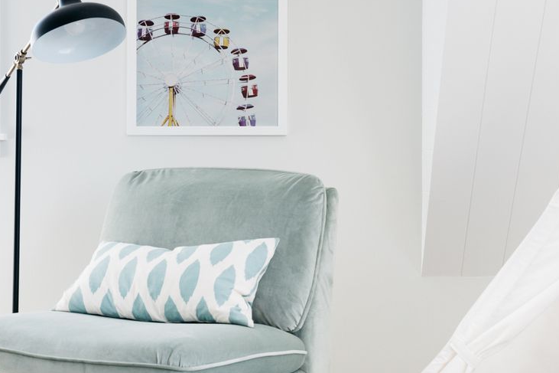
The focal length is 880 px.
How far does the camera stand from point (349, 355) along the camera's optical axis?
295 centimetres

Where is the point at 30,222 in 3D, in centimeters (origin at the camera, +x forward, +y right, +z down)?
(308, -83, 12)

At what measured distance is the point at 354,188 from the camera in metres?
2.92

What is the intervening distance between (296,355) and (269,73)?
1072 mm

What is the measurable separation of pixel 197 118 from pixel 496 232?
3.45ft

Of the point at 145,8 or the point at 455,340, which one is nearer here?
the point at 455,340

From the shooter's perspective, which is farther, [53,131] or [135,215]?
[53,131]

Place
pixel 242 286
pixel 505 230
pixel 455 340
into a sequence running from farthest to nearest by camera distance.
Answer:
pixel 505 230, pixel 242 286, pixel 455 340

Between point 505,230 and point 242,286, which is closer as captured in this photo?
point 242,286

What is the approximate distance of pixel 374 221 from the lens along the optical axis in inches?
115

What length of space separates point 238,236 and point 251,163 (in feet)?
1.91

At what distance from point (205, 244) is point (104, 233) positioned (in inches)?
16.0

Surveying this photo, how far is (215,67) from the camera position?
2959mm

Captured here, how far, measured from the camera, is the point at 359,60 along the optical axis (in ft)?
9.49

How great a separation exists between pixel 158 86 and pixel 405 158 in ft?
2.80

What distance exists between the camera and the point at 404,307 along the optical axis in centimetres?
291

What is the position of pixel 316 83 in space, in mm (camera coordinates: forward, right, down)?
(2920, 126, -339)

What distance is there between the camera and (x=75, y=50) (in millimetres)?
2443

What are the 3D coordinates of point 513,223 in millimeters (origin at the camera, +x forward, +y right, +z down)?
(2699, 734, 116)

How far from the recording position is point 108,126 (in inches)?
119

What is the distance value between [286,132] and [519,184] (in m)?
0.80

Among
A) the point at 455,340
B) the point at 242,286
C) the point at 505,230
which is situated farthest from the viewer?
the point at 505,230

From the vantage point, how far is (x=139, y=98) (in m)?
3.00
